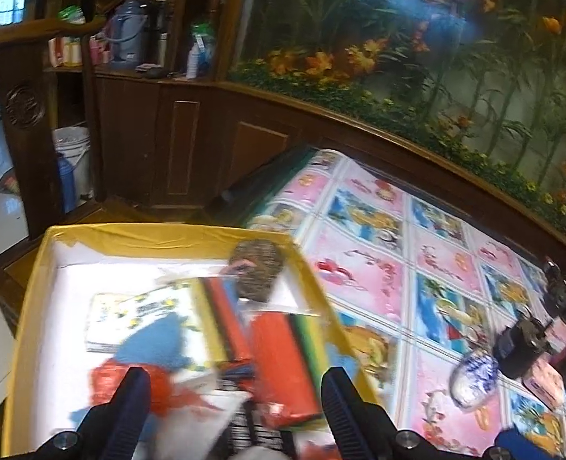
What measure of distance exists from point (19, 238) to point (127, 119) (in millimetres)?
816

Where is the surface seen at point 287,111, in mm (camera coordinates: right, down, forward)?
(28, -506, 1372)

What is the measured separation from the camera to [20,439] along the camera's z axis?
0.113m

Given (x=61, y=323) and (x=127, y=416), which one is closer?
(x=127, y=416)

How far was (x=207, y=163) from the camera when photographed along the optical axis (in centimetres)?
159.4

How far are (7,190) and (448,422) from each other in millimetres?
2335

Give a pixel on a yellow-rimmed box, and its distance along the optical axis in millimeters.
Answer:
(184, 234), 297 millimeters

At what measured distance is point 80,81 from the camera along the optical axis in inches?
61.15

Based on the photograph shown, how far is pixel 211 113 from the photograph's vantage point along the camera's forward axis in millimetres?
1459

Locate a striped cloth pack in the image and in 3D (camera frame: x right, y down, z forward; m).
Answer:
(287, 359), at (0.004, 0.080, 0.198)

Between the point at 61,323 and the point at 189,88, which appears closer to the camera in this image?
the point at 61,323

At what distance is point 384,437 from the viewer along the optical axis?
2.94 inches

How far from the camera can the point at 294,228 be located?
0.428 metres

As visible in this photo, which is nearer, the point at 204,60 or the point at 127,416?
the point at 127,416

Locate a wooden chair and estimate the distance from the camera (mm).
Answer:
[20,98], 510 mm

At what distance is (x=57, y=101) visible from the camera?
1.544 m

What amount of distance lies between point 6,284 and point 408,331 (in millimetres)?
748

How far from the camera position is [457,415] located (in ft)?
0.859

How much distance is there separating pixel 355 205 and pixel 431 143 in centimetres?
97.4

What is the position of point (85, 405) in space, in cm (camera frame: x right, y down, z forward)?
(-12.7, 11.1, 16.7)
